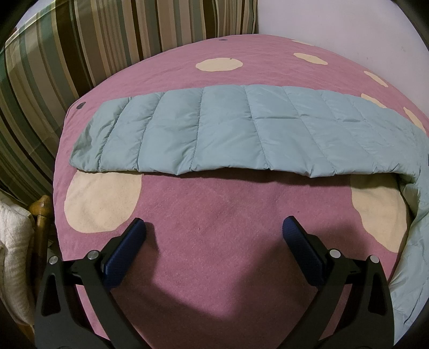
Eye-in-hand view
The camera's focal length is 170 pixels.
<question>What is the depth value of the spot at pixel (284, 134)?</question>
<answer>134 mm</answer>
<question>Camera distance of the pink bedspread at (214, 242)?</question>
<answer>99 mm</answer>
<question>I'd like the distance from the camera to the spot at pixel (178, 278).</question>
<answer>85 mm</answer>
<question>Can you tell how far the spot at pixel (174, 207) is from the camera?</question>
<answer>116 mm</answer>
